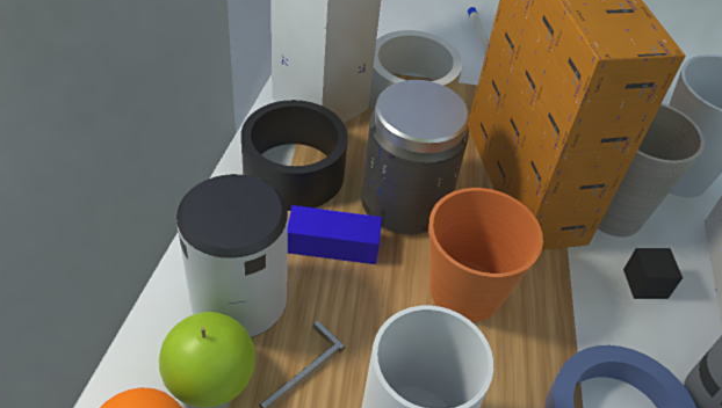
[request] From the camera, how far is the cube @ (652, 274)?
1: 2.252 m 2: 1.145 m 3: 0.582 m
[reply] 3
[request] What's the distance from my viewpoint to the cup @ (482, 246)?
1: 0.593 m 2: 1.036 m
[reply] 1
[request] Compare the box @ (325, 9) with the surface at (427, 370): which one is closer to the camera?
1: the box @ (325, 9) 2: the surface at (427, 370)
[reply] 2
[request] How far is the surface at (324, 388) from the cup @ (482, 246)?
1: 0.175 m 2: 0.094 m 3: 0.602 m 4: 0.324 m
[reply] 1
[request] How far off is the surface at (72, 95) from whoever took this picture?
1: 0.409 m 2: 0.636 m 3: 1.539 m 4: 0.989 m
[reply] 4
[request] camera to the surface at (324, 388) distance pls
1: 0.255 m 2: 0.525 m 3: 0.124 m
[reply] 2
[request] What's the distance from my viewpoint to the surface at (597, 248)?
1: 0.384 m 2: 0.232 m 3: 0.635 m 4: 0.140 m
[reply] 3
